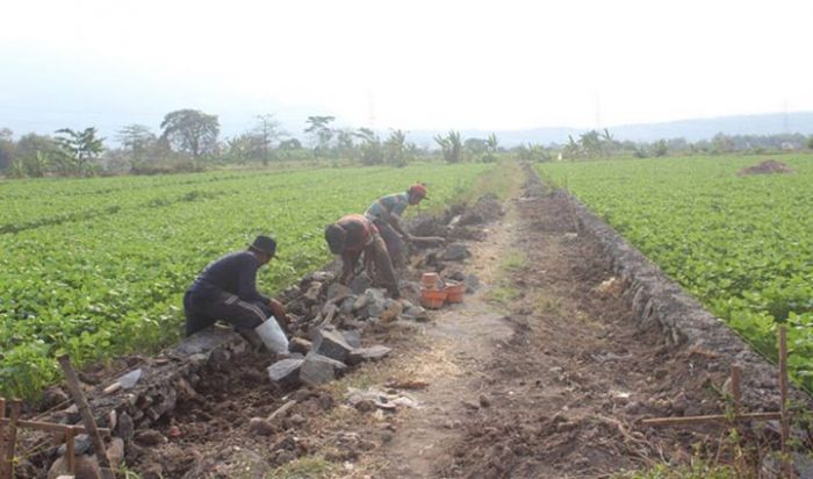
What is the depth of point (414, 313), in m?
9.109
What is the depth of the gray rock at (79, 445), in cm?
475.0
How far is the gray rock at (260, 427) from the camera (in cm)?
559.0
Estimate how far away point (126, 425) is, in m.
5.305
